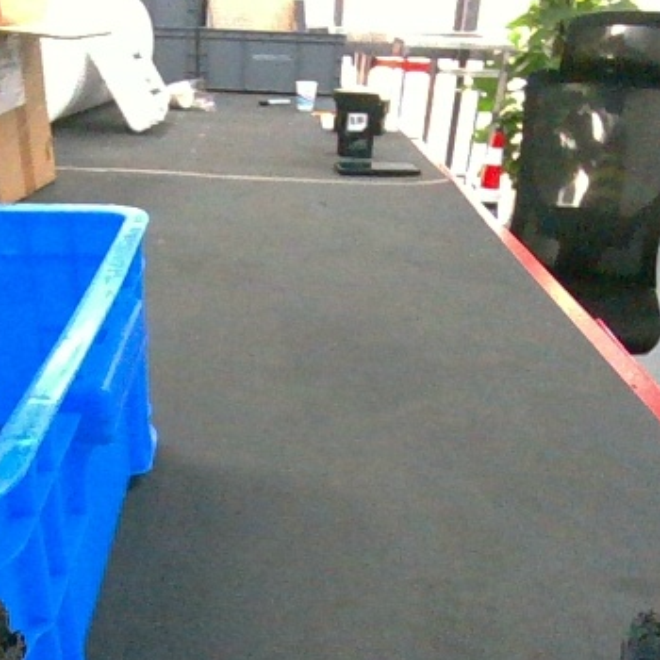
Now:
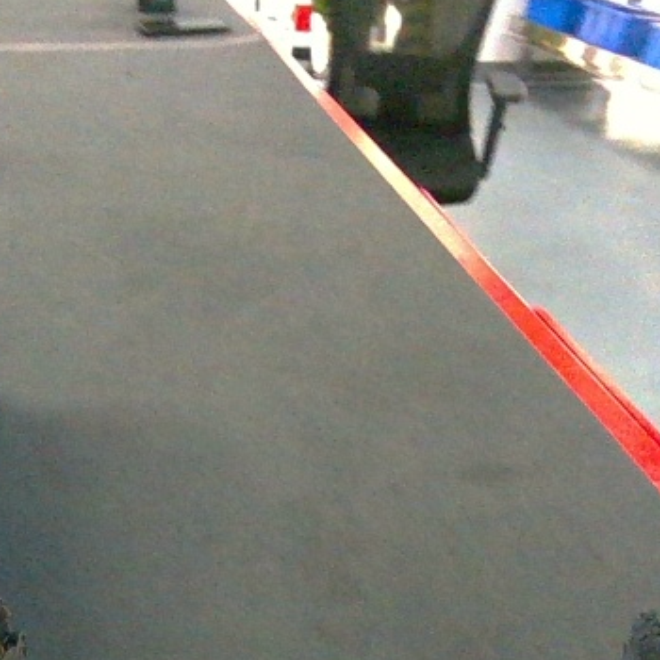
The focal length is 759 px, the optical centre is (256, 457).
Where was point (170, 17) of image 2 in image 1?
[366, 161]
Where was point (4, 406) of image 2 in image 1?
[169, 456]
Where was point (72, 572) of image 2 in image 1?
[207, 606]
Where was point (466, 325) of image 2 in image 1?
[632, 445]
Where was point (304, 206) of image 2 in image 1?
[475, 323]
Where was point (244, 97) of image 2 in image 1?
[427, 228]
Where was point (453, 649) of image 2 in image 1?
out of view
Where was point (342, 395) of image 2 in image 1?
[493, 491]
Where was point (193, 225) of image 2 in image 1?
[364, 329]
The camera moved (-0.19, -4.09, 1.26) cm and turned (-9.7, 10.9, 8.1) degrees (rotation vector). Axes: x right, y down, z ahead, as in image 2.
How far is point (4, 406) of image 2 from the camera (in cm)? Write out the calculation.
Same point in image 1: (169, 456)
Lens distortion: small
Corrected for the turn = (169, 456) rotated by (9.7, -10.9, -8.1) degrees = (7, 347)
Disparity in y = 347 - 406 = -59 px
Pixels from centre = 347 - 457 = -110 px
Depth = (focal length * move down - pixels from centre * move ahead) / disparity = (759 * (-4.09) - (-110) * 1.26) / (-59) = (-3104.31 - (-138.6)) / (-59) = -2965.71 / (-59) = 50.3 cm
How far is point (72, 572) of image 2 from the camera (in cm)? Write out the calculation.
Same point in image 1: (207, 606)
Lens distortion: small
Corrected for the turn = (207, 606) rotated by (9.7, -10.9, -8.1) degrees = (74, 494)
Disparity in y = 494 - 572 = -78 px
Pixels from centre = 494 - 457 = 37 px
Depth = (focal length * move down - pixels from centre * move ahead) / disparity = (759 * (-4.09) - 37 * 1.26) / (-78) = (-3104.31 - 46.62) / (-78) = -3150.93 / (-78) = 40.4 cm
